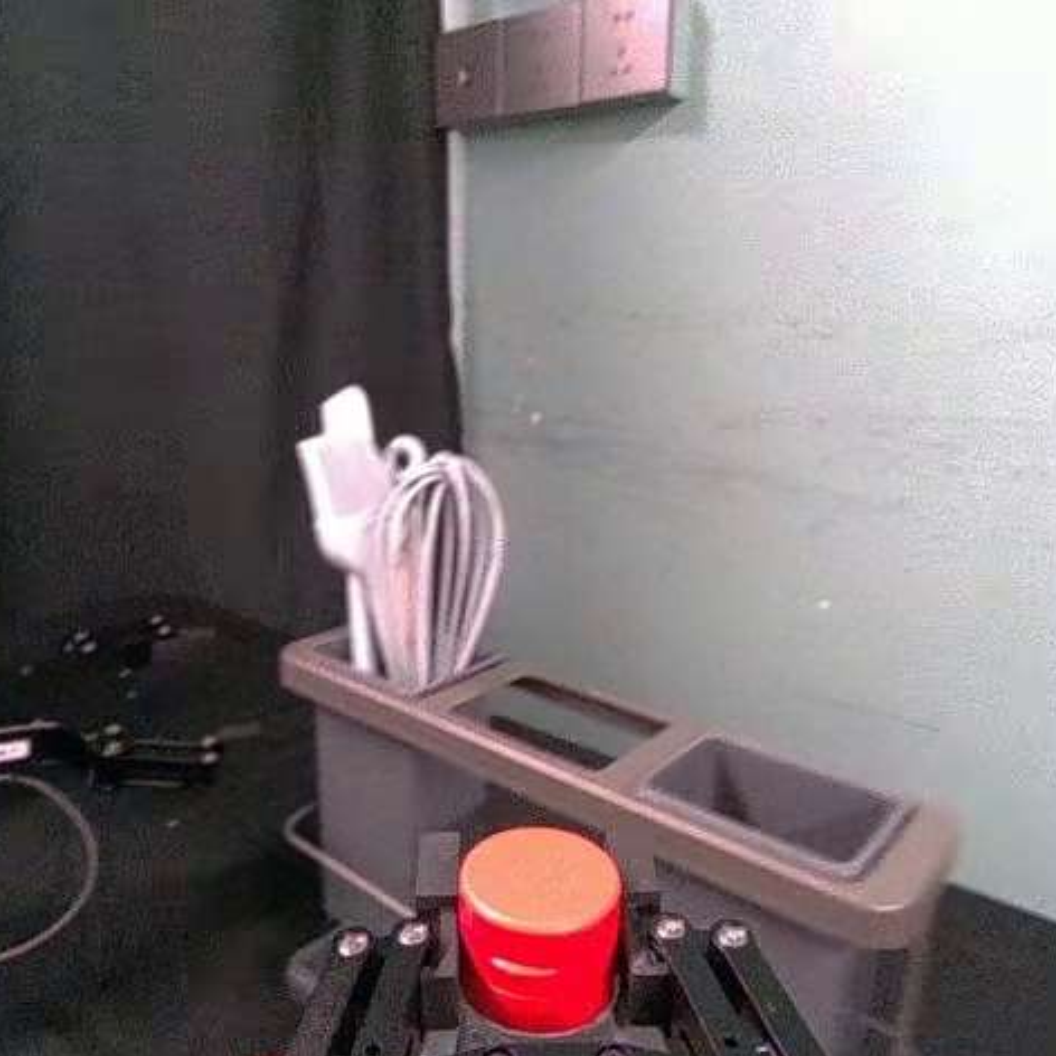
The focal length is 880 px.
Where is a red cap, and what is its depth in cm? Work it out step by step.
Pixel: (540, 907)
Opposite edges: (459, 930), (623, 930)
Size in pixels = 623 - 459 = 164 px
True size: about 2.5 cm
Distance = focal length * true size / size in pixels = 880 * 2.5 / 164 = 13.4 cm
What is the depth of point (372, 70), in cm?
84.9
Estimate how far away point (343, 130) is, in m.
0.855
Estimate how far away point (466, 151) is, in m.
0.906
